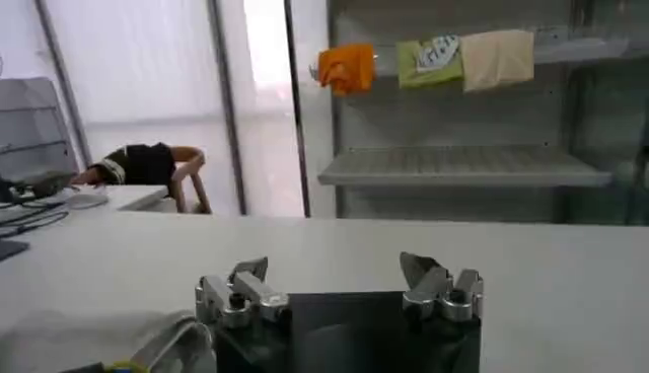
| camera depth of the spot at [478, 220] | 1.46 metres |
| depth to the spot at [608, 319] | 0.35 metres |
| measured depth of the spot at [140, 340] | 0.38 metres |
| the spot at [172, 259] depth estimate | 0.55 metres |
| deeper of the spot at [89, 59] and the spot at [234, 57] | the spot at [89, 59] |
| the spot at [282, 49] distance from viewpoint | 1.73 metres |
